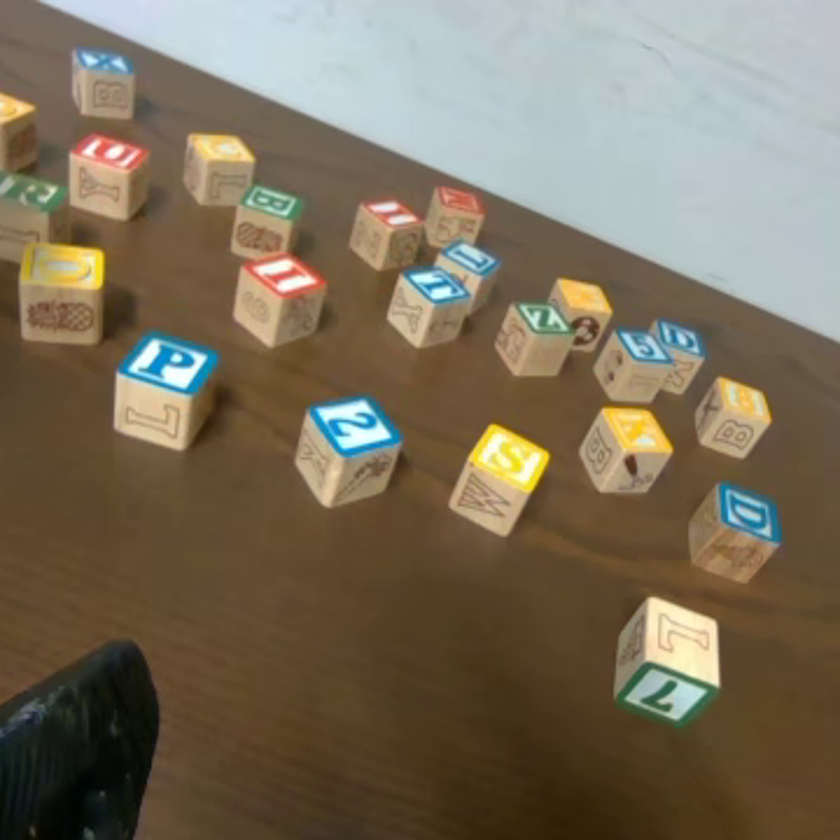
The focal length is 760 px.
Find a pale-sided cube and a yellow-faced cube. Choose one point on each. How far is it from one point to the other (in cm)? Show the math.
Pale-sided cube: at (351, 435), depth ≈ 29.9 cm
Yellow-faced cube: at (507, 463), depth ≈ 31.9 cm
Difference across the image ≈ 6.3 cm
Depth difference = 31.9 − 29.9 = 2.0 cm
Distance = √(difference across the image² + depth difference²) = √(6.3² + 2.0²) = 6.6 cm
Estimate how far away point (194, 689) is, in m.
0.235
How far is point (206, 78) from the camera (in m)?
0.578
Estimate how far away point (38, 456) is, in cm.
27.8
